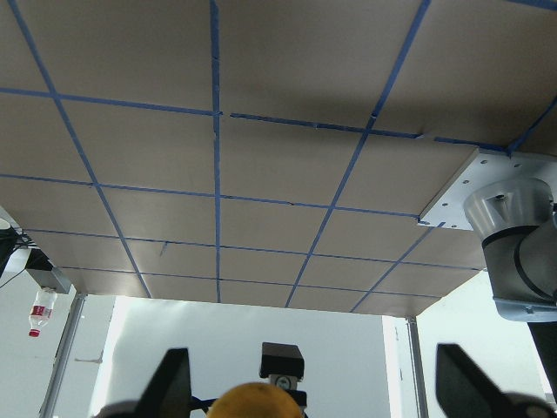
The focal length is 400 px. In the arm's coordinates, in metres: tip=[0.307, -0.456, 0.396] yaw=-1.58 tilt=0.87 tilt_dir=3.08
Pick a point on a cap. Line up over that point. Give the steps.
Cap: at (257, 401)
Spot straight below the gripper: above the picture
Gap right in the picture: about -0.026 m
Gap up in the picture: about -0.088 m
Picture right, in the arm's axes = (cos(yaw), sin(yaw)) = (cos(-1.58), sin(-1.58)) = (-0.009, -1.000)
Picture up, in the arm's axes = (-sin(yaw), cos(yaw)) = (1.000, -0.009)
Move = gap right * picture right + gap up * picture up = -0.026 * (-0.009, -1.000) + (-0.088) * (1.000, -0.009) = (-0.088, 0.027) m
New position = tip + move = (0.307, -0.456) + (-0.088, 0.027) = (0.219, -0.429) m
Length of the move = sqrt((-0.088)^2 + 0.027^2) = 0.092 m
Already lined up (within 0.02 m)? 0.092 >= 0.02, so no
